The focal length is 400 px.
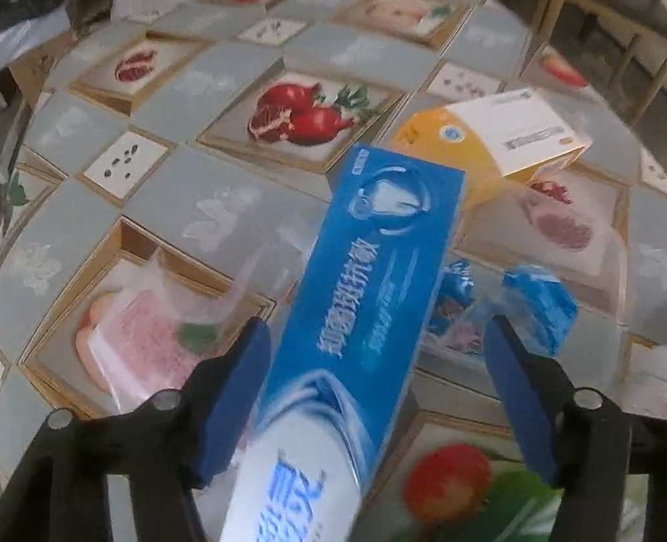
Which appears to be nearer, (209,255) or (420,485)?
(420,485)

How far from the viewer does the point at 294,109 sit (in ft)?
0.975

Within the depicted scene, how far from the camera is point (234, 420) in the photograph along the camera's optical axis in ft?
0.293

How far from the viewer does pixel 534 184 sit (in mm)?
261

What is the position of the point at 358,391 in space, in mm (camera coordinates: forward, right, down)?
(137, 8, 43)

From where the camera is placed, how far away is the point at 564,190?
10.16 inches

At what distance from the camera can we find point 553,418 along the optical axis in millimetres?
68

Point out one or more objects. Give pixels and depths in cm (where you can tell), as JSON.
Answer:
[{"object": "toothpaste box", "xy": [352, 336], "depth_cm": 14.3}, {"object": "table", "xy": [261, 195], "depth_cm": 25.9}, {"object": "wrappers", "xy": [512, 307]}, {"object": "carton", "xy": [494, 138], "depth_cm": 24.2}]

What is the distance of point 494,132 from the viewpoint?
0.244 meters

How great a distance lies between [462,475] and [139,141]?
1.071ft

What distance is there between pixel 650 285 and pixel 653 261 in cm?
2.2

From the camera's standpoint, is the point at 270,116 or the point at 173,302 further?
the point at 270,116

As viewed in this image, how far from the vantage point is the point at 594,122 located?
0.287 metres

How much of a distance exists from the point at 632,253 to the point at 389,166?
21.2cm

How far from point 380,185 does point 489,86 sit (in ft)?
0.770

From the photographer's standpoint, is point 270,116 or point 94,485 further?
point 270,116

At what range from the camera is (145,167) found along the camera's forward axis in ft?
0.896

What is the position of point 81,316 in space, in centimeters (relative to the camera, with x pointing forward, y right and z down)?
(21.8, -16.4, 3.4)
